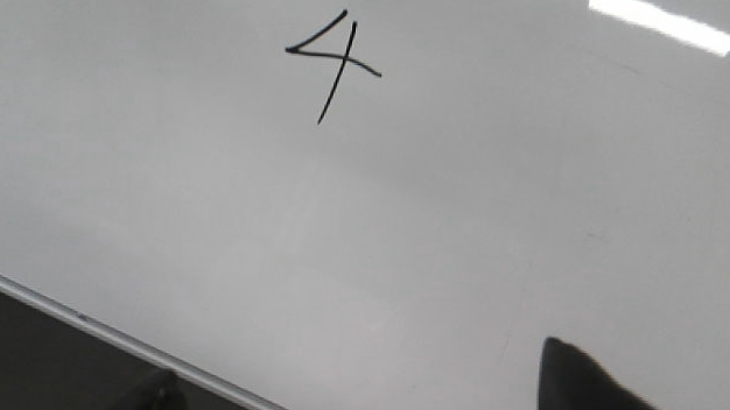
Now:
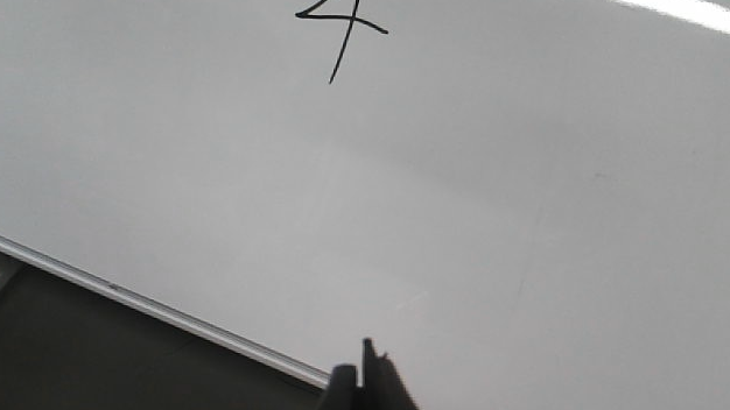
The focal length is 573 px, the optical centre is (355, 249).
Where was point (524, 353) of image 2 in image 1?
[507, 405]
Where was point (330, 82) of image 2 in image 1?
[319, 122]
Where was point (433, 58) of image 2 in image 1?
[427, 105]
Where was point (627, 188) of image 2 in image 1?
[620, 248]
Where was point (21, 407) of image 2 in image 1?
out of view
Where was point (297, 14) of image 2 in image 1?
[288, 49]
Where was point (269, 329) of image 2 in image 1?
[245, 365]
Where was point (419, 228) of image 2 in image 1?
[405, 274]
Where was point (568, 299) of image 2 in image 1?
hidden
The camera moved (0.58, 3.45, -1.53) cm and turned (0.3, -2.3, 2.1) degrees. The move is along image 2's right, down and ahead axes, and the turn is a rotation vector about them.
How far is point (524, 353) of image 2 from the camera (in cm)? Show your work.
Same point in image 1: (507, 405)
Lens distortion: small
With the camera's turn undone = (507, 405) rotated by (-0.3, 2.3, -2.1) degrees = (538, 404)
Shift in y = 404 - 353 = 51 px
Pixels from centre = 404 - 249 = 155 px
Depth = (focal length × move down - pixels from centre × move ahead) / shift = (573 × 3.45 - 155 × (-1.53)) / 51 = (1976.85 - (-237.15)) / 51 = 2214 / 51 = 43.4 cm
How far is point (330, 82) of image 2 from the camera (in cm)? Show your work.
Same point in image 1: (319, 122)
Lens distortion: small
With the camera's turn undone = (319, 122) rotated by (-0.3, 2.3, -2.1) degrees = (338, 126)
Shift in y = 126 - 82 = 44 px
Pixels from centre = 126 - 249 = -123 px
Depth = (focal length × move down - pixels from centre × move ahead) / shift = (573 × 3.45 - (-123) × (-1.53)) / 44 = (1976.85 - 188.19) / 44 = 1788.66 / 44 = 40.7 cm
